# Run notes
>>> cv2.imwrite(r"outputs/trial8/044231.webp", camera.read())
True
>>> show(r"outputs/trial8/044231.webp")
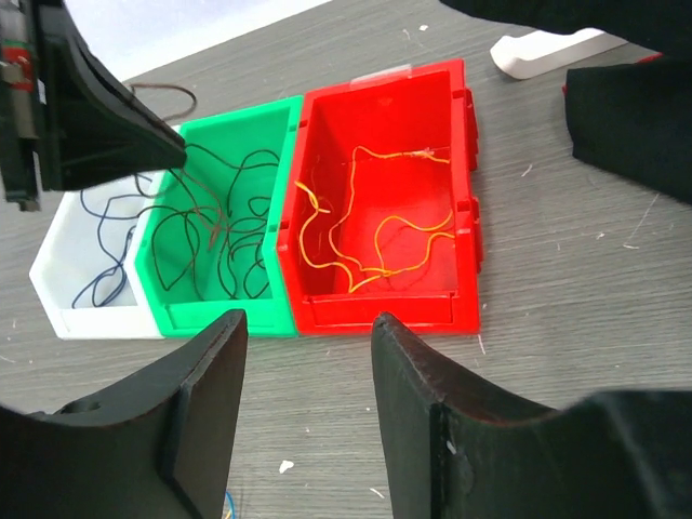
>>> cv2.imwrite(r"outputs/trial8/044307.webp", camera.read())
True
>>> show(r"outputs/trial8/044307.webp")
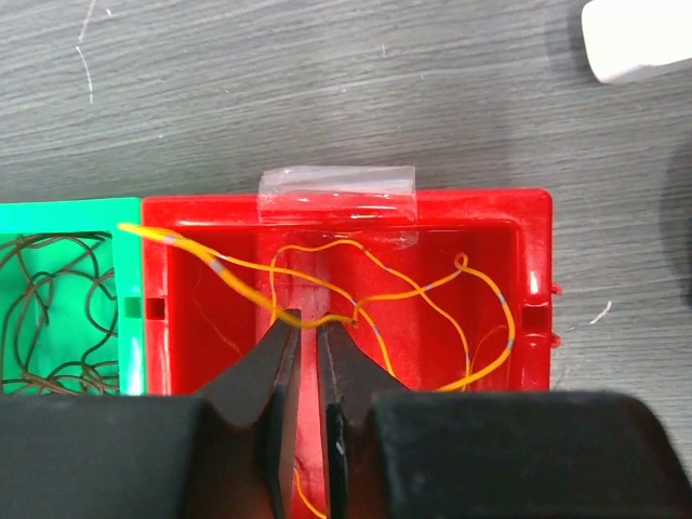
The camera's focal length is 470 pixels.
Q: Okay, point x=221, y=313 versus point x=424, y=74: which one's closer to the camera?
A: Should be point x=221, y=313.
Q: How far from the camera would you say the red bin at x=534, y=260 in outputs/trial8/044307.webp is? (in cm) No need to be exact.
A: Approximately 13 centimetres.
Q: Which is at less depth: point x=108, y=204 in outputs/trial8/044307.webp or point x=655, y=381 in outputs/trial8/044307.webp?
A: Closer: point x=108, y=204 in outputs/trial8/044307.webp
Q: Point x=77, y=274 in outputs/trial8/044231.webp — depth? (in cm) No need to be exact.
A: Its depth is about 42 centimetres.
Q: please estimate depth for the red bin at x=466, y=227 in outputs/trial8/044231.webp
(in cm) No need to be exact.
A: I'd say 26 centimetres.
